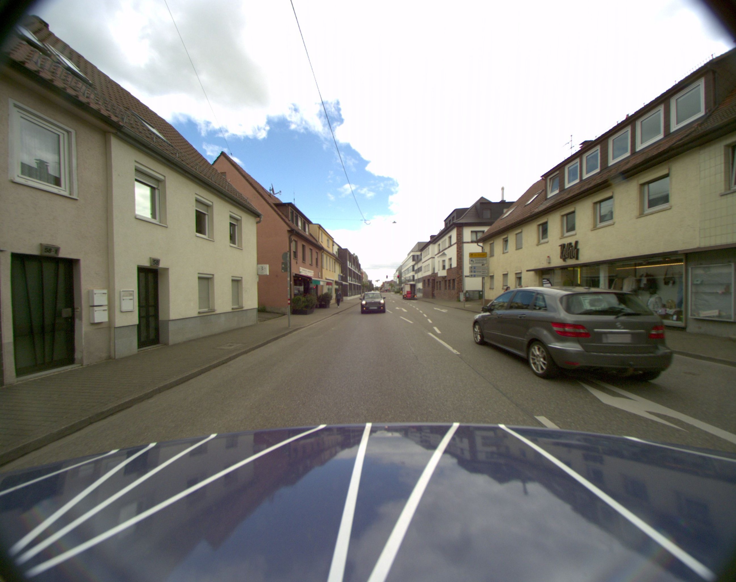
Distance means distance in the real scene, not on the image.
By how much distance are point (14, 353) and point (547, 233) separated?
21.9m

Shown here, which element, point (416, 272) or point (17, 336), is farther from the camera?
point (416, 272)

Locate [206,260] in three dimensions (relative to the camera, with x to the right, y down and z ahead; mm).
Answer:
(-5583, -1154, 8837)

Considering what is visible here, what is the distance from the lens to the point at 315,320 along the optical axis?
49.6ft

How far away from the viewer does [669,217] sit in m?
8.55

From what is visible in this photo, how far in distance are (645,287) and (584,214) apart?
3999 mm

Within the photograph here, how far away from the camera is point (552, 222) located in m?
14.3

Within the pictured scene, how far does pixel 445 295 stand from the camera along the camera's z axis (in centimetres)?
3641

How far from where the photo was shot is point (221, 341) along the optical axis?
857 cm

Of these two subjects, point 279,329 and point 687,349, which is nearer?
point 687,349

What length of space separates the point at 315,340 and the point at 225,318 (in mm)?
3772

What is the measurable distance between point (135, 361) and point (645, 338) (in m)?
9.55

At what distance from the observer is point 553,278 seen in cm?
1415

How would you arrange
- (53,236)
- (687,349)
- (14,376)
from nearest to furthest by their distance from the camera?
(687,349), (14,376), (53,236)

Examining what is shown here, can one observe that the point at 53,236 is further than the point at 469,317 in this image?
No

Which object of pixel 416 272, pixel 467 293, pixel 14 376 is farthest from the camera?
pixel 416 272

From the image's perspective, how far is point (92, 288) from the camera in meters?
5.51

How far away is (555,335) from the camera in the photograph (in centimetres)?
409

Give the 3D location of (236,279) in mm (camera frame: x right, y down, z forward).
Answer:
(-5473, -599, 10626)

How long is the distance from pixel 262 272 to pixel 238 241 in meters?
1.86

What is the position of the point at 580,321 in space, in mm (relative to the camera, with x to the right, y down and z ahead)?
(2978, 387, 3651)

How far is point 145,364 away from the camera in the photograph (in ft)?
19.6

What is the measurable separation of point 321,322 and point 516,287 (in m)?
13.6
